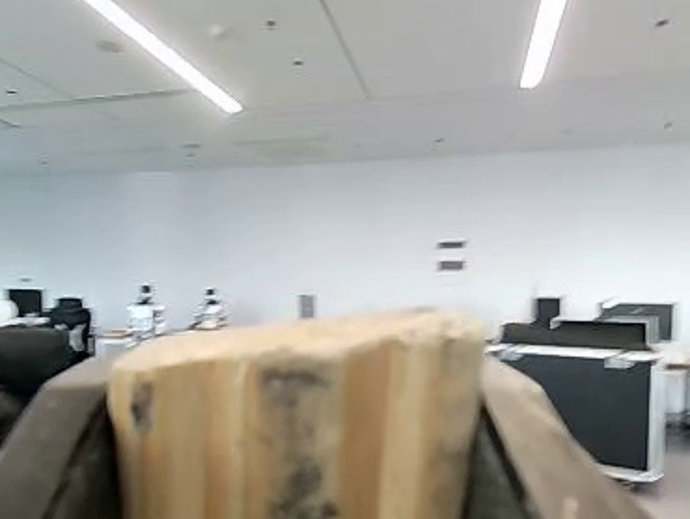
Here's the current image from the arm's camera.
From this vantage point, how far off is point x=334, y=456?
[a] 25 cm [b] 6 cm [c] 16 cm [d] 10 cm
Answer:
b
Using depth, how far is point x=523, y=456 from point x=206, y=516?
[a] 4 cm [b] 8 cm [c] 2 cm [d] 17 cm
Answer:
a
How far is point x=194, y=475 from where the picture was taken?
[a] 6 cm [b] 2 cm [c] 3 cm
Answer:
a
